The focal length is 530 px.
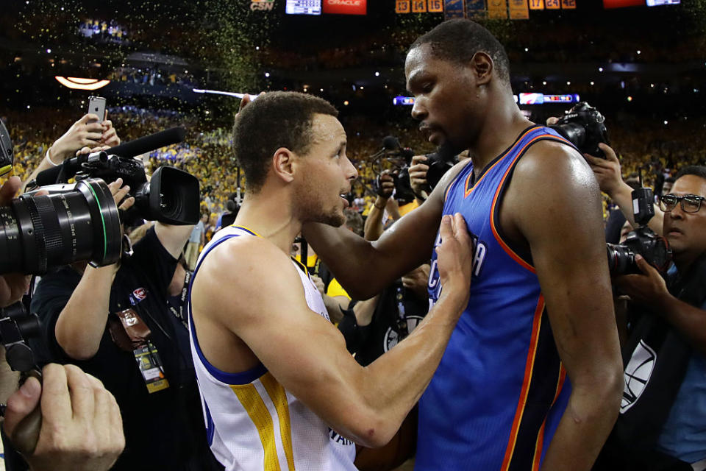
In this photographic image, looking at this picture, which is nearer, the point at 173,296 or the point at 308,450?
the point at 308,450

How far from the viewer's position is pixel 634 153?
1867 cm

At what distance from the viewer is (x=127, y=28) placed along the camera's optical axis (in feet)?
59.3

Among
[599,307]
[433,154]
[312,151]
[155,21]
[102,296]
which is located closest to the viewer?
[599,307]

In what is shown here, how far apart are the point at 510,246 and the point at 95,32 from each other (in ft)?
64.7

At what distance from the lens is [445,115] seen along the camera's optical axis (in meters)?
1.67

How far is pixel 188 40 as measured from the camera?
19.5 metres

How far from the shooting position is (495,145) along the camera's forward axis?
64.9 inches

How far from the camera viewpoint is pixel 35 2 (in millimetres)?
16109

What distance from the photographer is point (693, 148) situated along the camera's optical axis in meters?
18.2

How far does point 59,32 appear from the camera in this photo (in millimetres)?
17094

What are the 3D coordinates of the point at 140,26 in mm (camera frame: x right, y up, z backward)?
(-7310, 7183, -18375)

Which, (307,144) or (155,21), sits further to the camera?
(155,21)

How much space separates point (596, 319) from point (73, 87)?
20.2 metres

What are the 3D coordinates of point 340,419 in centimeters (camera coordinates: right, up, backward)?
(-3, -40, -116)

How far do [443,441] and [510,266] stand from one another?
0.56m

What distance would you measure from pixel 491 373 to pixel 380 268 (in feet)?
2.16

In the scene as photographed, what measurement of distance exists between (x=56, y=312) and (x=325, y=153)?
1267 mm

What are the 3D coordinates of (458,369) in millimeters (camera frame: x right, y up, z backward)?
(308, -390, -1558)

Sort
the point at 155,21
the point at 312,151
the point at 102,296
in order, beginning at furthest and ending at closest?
the point at 155,21, the point at 102,296, the point at 312,151

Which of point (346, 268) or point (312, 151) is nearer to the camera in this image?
point (312, 151)

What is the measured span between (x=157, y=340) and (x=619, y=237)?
3003mm

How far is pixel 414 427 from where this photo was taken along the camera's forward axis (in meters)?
1.98
